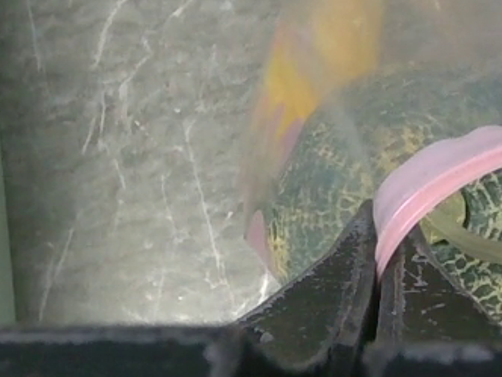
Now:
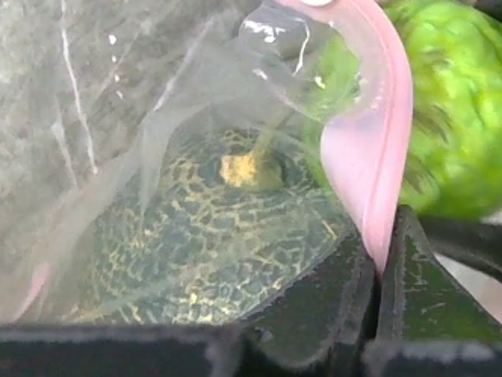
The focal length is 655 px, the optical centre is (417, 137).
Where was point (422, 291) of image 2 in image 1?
on the gripper
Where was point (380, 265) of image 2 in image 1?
on the gripper
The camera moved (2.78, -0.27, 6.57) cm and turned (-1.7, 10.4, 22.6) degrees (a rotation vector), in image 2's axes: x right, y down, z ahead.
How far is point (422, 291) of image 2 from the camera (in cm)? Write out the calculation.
In image 1: it moves with the camera, so can't triangulate
Depth ~ 9.2 cm
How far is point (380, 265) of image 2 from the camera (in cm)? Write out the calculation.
In image 1: it moves with the camera, so can't triangulate
Depth ~ 10.7 cm
